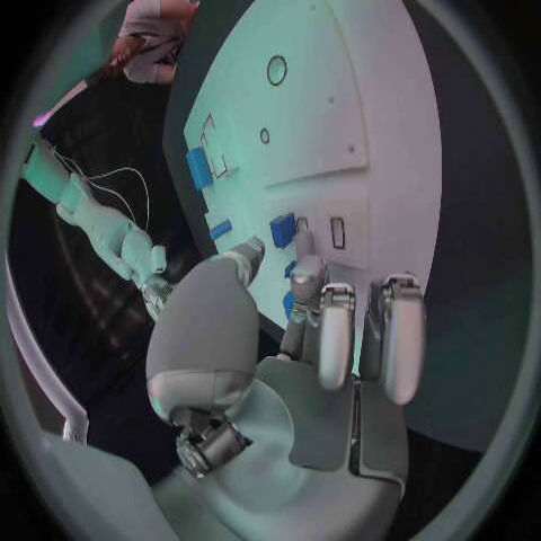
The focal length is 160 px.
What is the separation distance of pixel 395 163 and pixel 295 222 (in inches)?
3.91

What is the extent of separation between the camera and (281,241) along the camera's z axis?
14.1 cm

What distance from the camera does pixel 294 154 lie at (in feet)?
0.380

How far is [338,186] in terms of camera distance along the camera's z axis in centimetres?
10.8

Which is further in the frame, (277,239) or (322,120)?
(277,239)

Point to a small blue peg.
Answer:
[289, 306]

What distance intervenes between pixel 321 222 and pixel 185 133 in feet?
1.073

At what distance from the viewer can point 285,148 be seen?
0.389 feet

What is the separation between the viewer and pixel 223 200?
24.4 centimetres

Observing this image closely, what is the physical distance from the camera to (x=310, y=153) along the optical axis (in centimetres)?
10.6

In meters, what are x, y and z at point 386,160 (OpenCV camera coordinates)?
(0.076, -0.059, 0.075)

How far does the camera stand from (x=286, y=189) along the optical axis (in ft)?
0.478

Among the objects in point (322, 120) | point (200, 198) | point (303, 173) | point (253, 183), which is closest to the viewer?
point (322, 120)

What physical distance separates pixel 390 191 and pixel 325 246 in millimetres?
70

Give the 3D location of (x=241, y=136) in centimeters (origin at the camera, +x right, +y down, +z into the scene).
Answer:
(-3.6, -12.3, 14.7)

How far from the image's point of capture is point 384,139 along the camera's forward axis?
6.9 cm

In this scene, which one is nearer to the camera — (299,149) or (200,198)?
(299,149)

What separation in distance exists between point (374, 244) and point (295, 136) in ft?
0.315

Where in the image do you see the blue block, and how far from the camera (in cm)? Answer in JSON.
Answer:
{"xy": [282, 229], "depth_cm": 13.9}
